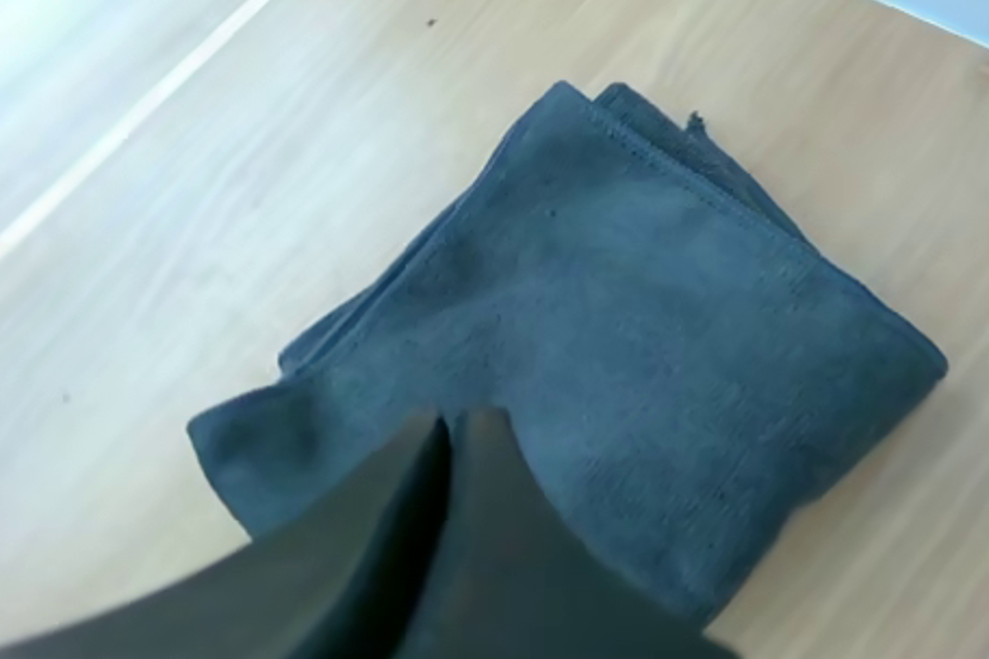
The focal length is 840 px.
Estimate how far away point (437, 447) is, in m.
0.102
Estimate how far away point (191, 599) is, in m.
0.064
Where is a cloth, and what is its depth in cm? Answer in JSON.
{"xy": [690, 371], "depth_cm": 29.0}
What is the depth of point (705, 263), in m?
0.306
